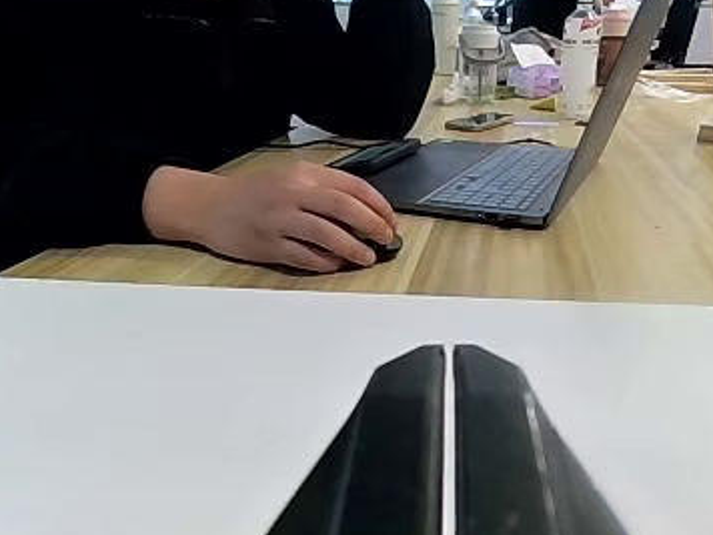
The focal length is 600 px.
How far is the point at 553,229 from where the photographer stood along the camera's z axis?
0.479m

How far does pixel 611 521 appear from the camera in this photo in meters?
0.060

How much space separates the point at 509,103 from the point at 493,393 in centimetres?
104.2

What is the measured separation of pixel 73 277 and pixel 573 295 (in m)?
0.344

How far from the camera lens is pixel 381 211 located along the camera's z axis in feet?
1.446

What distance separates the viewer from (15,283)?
1.348ft

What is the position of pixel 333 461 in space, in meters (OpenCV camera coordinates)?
(-0.002, 0.022, 0.067)

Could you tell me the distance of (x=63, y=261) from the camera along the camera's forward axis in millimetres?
481

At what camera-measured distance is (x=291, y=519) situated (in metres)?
0.062

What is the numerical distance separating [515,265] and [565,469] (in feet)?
1.202

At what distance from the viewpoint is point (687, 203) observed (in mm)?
519

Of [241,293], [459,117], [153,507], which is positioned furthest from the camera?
[459,117]

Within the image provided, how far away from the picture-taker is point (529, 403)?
73 mm

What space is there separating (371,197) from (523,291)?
0.427 feet

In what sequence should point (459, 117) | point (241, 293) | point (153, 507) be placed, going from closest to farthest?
point (153, 507)
point (241, 293)
point (459, 117)

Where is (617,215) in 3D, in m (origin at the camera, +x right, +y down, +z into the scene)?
(0.224, -0.045, 0.499)

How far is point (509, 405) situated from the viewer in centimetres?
7.2

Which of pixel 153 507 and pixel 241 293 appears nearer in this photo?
pixel 153 507

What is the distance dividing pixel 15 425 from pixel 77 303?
0.375 feet

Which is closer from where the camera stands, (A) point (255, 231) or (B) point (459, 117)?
(A) point (255, 231)

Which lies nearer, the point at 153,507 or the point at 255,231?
the point at 153,507

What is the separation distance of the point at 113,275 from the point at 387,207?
19.9 cm

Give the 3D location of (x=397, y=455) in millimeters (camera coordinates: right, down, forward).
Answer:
(5, 21, 66)
